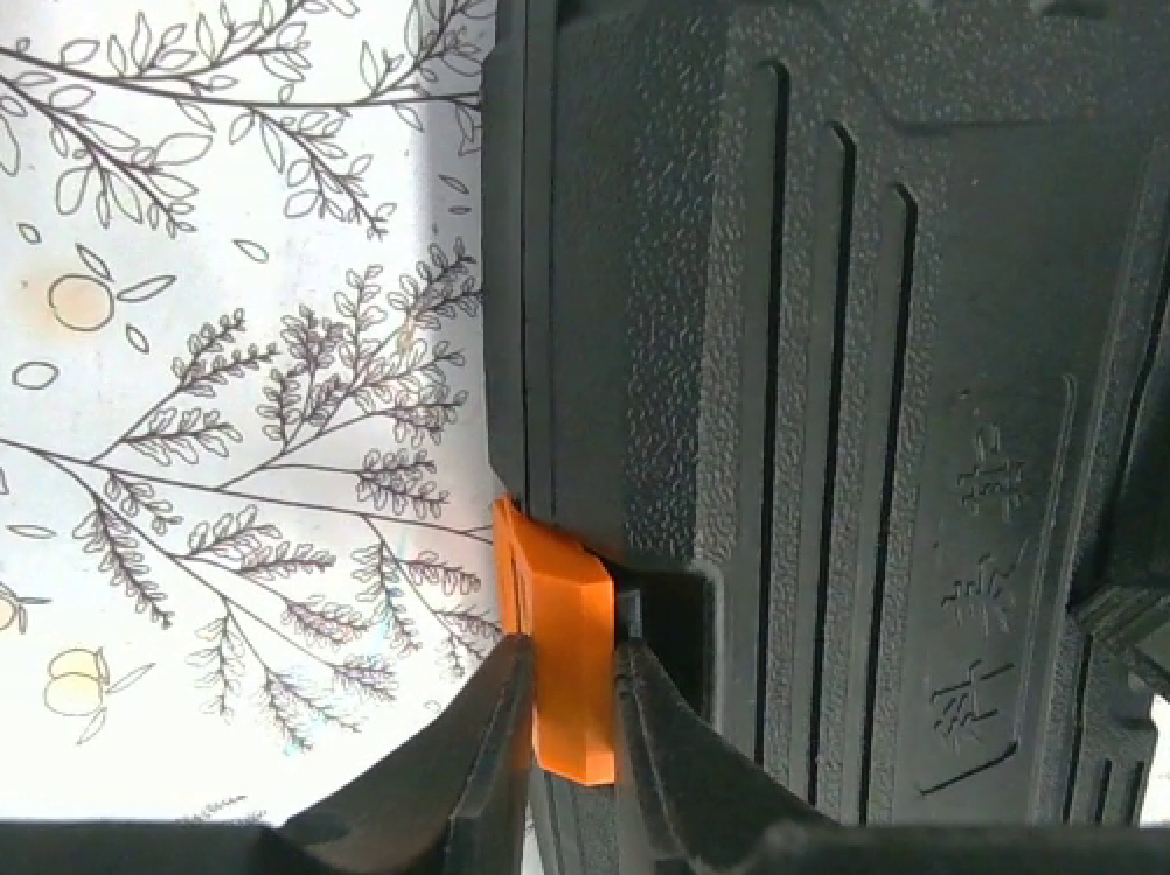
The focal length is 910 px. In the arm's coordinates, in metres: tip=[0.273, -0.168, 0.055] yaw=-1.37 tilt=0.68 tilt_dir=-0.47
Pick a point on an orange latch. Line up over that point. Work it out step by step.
Orange latch: pixel (556, 586)
Where the gripper would land: (490, 579)
Gap right in the picture ≈ -0.006 m, after correcting for the viewing angle (in raw pixels, the point is right of the landing spot)
Gap up in the picture ≈ 0.016 m
Picture right, in the arm's axes = (cos(yaw), sin(yaw)) = (cos(-1.37), sin(-1.37)) = (0.199, -0.980)
Picture up, in the arm's axes = (-sin(yaw), cos(yaw)) = (0.980, 0.199)
Move = gap right × picture right + gap up × picture up = -0.006 × (0.199, -0.980) + 0.016 × (0.980, 0.199) = (0.014, 0.009) m
Goal = tip + move = (0.273, -0.168) + (0.014, 0.009) = (0.287, -0.159) m
Distance to move = √(0.014² + 0.009²) = 0.017 m
Lined up to begin with (within 0.02 m)? 0.017 < 0.02, so yes
